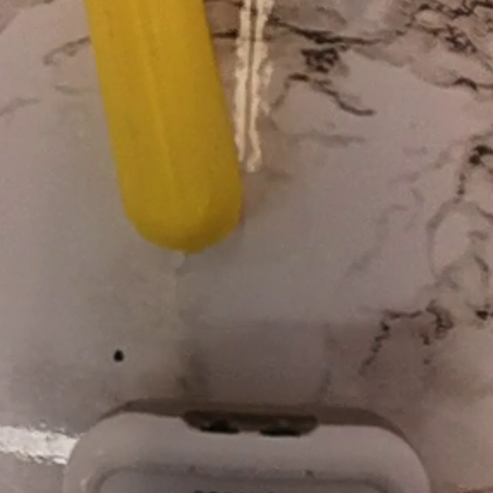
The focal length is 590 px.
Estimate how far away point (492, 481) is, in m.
0.094
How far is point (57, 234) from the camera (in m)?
0.095
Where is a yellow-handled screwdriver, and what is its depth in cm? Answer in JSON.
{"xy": [150, 62], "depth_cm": 7.5}
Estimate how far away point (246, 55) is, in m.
0.089
